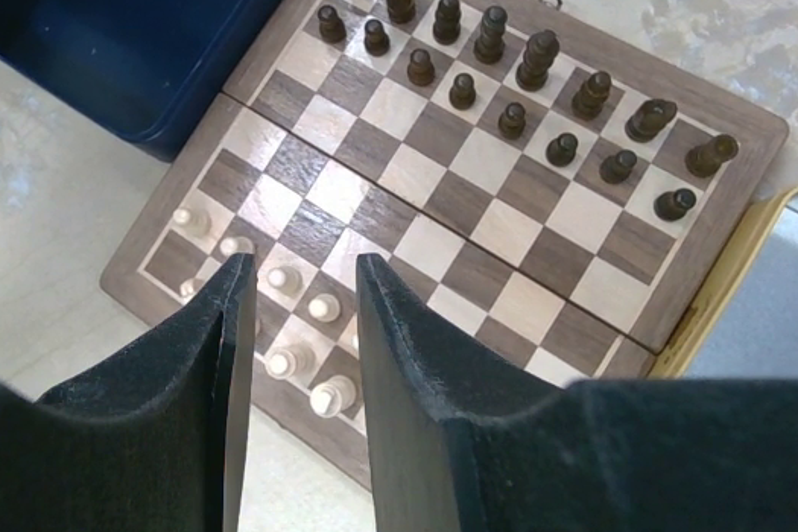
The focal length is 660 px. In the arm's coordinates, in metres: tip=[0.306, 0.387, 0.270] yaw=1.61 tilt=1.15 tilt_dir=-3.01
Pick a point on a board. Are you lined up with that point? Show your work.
Board: at (570, 225)
Going straight down, the gripper lands at: (397, 324)
Error right in the picture ≈ 0.098 m
Error up in the picture ≈ 0.049 m
Picture right, in the arm's axes = (cos(yaw), sin(yaw)) = (cos(1.61), sin(1.61)) = (-0.039, 0.999)
Picture up, in the arm's axes = (-sin(yaw), cos(yaw)) = (-0.999, -0.039)
Move = error right × picture right + error up × picture up = 0.098 × (-0.039, 0.999) + 0.049 × (-0.999, -0.039) = (-0.053, 0.096) m
New position = tip + move = (0.306, 0.387) + (-0.053, 0.096) = (0.253, 0.483) m
Distance to move = √((-0.053)² + 0.096²) = 0.110 m
Lined up (within 0.02 m)? 0.110 ≥ 0.02, so no
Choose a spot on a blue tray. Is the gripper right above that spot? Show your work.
Blue tray: at (122, 20)
Going straight down, the gripper lands at: (397, 324)
Error right in the picture ≈ -0.183 m
Error up in the picture ≈ 0.211 m
Picture right, in the arm's axes = (cos(yaw), sin(yaw)) = (cos(1.61), sin(1.61)) = (-0.039, 0.999)
Picture up, in the arm's axes = (-sin(yaw), cos(yaw)) = (-0.999, -0.039)
Move = error right × picture right + error up × picture up = -0.183 × (-0.039, 0.999) + 0.211 × (-0.999, -0.039) = (-0.204, -0.191) m
New position = tip + move = (0.306, 0.387) + (-0.204, -0.191) = (0.102, 0.196) m
Distance to move = √((-0.204)² + (-0.191)²) = 0.279 m
Lined up (within 0.02 m)? 0.279 ≥ 0.02, so no
